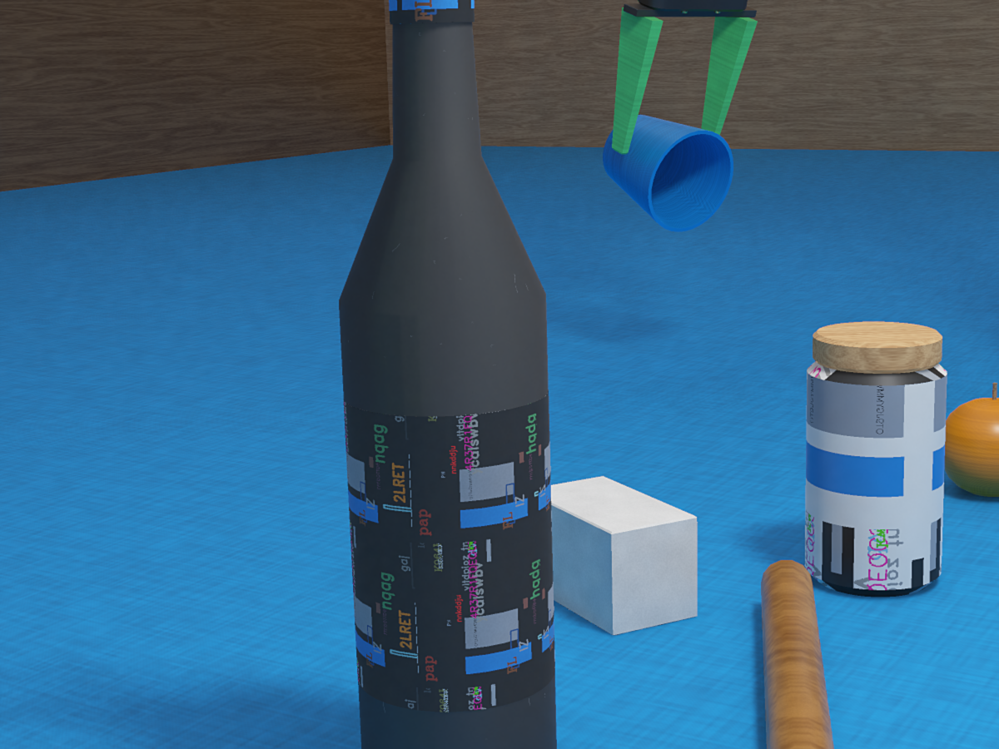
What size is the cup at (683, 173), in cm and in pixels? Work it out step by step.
Real size ≈ 9.7 cm
Edge pixels: (634, 127), (718, 207)
Size in pixels = sqrt((718 - 634)^2 + (207 - 127)^2) = 116 px
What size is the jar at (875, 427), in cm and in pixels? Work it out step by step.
Real size ≈ 13.7 cm
Edge pixels: (873, 596), (877, 322)
Size in pixels = sqrt((877 - 873)^2 + (596 - 322)^2) = 274 px
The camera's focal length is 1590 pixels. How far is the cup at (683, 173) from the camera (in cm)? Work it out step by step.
Depth = focal length * real size / size in pixels = 1590 * 9.7 / 116 = 133.0 cm
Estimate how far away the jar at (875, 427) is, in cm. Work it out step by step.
Depth = focal length * real size / size in pixels = 1590 * 13.7 / 274 = 79.5 cm
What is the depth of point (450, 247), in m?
0.550
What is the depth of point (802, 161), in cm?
346.3
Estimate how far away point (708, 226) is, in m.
2.342
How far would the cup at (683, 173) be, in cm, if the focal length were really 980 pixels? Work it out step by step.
Depth = focal length * real size / size in pixels = 980 * 9.7 / 116 = 81.9 cm
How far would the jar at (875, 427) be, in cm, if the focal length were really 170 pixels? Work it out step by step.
Depth = focal length * real size / size in pixels = 170 * 13.7 / 274 = 8.5 cm
